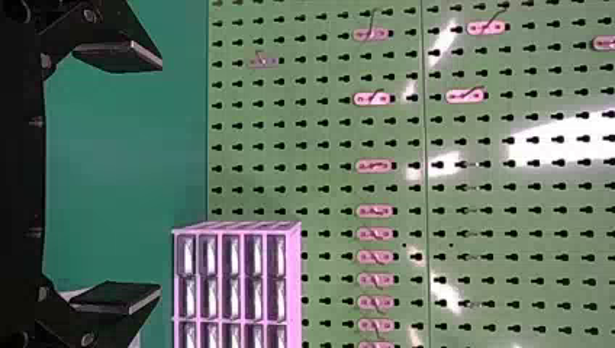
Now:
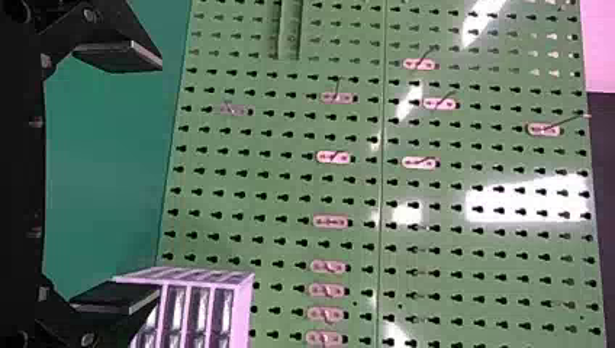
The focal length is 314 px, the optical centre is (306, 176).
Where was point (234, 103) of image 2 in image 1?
[264, 53]
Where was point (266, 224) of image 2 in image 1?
[308, 173]
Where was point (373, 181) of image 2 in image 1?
[415, 121]
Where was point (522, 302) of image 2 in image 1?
[586, 234]
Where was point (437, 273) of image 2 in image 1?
[489, 210]
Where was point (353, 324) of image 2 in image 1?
[403, 264]
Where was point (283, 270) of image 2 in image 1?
[330, 217]
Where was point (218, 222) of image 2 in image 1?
[261, 175]
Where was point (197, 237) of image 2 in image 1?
[243, 191]
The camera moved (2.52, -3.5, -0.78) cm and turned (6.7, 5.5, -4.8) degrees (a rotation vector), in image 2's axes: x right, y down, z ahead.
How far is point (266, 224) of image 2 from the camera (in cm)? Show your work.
Match in image 1: (308, 173)
Lens distortion: small
With the camera's turn undone = (308, 173) rotated by (-6.7, -5.5, 4.8) degrees = (276, 209)
Parallax in y = 209 - 224 = -15 px
Pixels from centre = 209 - 176 = 33 px
Depth = (focal length * move down - pixels from centre * move ahead) / parallax = (314 * (-3.5) - 33 * (-0.78)) / (-15) = (-1099 - (-25.74)) / (-15) = -1073.26 / (-15) = 71.6 cm
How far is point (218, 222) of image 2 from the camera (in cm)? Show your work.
Match in image 1: (261, 175)
Lens distortion: small
With the camera's turn undone = (261, 175) rotated by (-6.7, -5.5, 4.8) degrees = (228, 207)
Parallax in y = 207 - 222 = -15 px
Pixels from centre = 207 - 176 = 31 px
Depth = (focal length * move down - pixels from centre * move ahead) / parallax = (314 * (-3.5) - 31 * (-0.78)) / (-15) = (-1099 - (-24.18)) / (-15) = -1074.82 / (-15) = 71.7 cm
